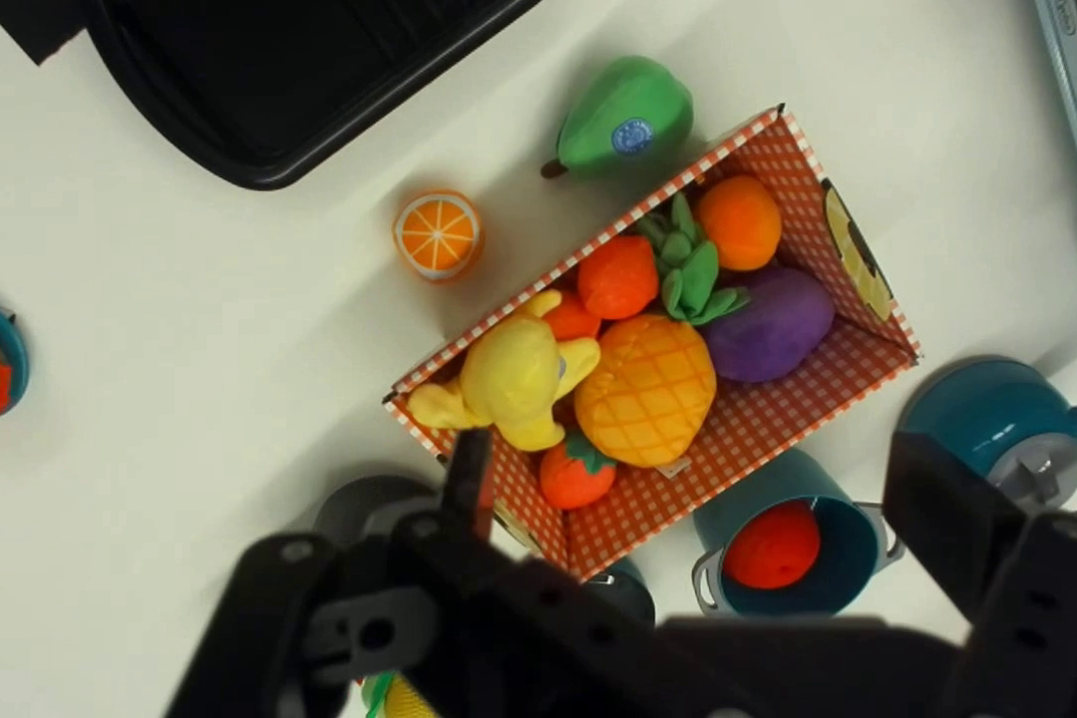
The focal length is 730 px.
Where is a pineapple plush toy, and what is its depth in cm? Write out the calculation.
Location: (645, 392)
Endpoints: (619, 460), (705, 237)
Apparent size = √((705 - 619)² + (460 - 237)²) = 239 px
Actual size ≈ 14.5 cm
Distance from the camera = focal length × actual size / apparent size = 730 × 14.5 / 239 = 44.3 cm
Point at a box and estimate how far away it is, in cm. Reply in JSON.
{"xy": [831, 385], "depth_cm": 44.9}
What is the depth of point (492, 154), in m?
0.46
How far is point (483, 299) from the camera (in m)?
0.49
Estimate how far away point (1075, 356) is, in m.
0.56
